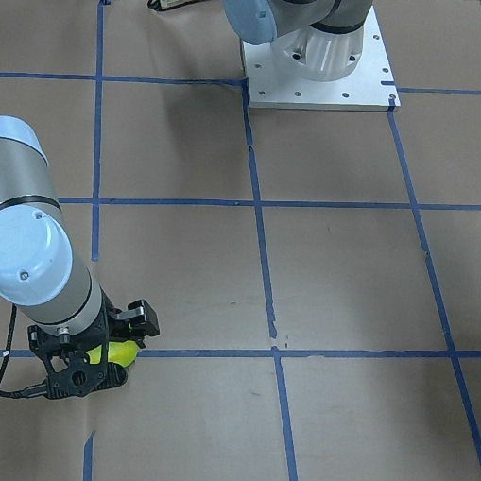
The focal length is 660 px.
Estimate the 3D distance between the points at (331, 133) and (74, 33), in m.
0.47
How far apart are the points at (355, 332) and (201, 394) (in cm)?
23.1
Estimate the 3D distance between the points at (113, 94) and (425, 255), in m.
0.54
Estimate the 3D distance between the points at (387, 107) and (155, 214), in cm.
44.4
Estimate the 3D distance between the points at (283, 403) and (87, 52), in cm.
65.5
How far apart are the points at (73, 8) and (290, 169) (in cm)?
48.7
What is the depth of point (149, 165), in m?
1.01
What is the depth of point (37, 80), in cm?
108.4
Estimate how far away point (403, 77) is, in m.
1.13
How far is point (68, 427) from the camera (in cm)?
80.5
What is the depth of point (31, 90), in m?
1.07
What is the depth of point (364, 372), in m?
0.86
